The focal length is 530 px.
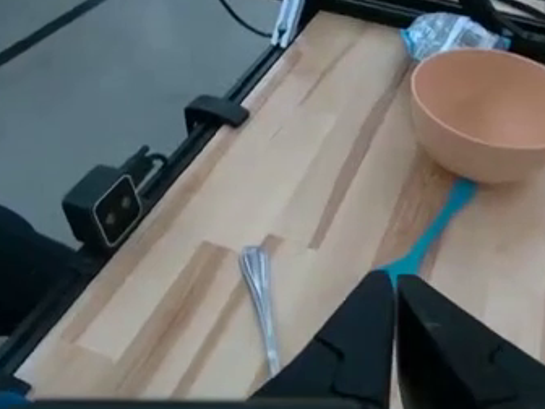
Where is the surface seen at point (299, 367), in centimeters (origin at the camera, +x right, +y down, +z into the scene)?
(0.4, 2.0, 6.6)

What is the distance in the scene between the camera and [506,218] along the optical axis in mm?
433

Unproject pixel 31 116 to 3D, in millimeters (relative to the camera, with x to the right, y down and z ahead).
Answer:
(-826, -307, 1952)

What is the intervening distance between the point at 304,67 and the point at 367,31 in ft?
0.391

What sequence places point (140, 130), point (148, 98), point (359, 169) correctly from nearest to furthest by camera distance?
point (359, 169) < point (140, 130) < point (148, 98)

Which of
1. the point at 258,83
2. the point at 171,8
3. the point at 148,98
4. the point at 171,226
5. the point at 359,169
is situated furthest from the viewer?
the point at 171,8

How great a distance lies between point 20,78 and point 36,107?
8.59 inches

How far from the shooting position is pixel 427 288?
91 millimetres

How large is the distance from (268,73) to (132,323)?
32.5cm

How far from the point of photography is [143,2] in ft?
8.345

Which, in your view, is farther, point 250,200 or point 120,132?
point 120,132

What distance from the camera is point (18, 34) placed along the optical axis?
234.1cm

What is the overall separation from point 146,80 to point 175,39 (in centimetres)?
31.8

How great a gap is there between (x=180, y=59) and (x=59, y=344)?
197.4 cm

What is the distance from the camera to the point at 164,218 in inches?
17.46

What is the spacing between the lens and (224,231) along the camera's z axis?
0.433 metres

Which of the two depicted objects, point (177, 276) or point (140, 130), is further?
point (140, 130)

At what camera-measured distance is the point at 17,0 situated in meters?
2.559

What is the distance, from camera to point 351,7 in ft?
2.224

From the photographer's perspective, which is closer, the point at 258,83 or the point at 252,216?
the point at 252,216

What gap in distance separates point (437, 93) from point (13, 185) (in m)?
1.545

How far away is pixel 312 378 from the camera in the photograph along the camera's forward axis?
0.205ft

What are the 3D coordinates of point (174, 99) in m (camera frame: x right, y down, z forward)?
(-0.354, -0.386, 2.011)
